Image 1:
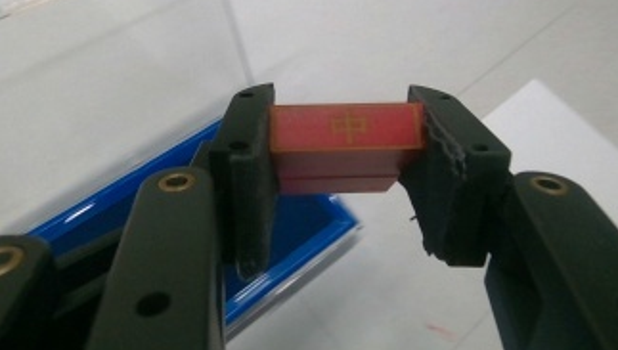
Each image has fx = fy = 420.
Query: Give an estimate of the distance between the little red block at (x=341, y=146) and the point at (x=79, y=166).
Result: 16.8 centimeters
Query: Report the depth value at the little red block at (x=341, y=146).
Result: 9.5 centimeters
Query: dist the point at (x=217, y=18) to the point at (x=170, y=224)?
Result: 20.0 centimeters
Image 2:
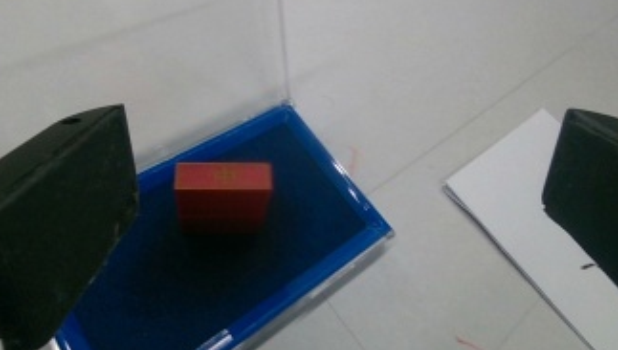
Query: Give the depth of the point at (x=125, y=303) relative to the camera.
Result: 15.6 centimeters
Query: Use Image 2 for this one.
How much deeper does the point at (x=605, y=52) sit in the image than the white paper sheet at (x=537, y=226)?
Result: 9.3 centimeters
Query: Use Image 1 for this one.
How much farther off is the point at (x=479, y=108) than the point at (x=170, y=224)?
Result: 17.7 centimeters
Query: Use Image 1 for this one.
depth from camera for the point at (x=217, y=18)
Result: 23.7 centimeters
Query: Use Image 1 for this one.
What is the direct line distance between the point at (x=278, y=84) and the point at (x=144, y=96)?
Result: 7.5 centimeters
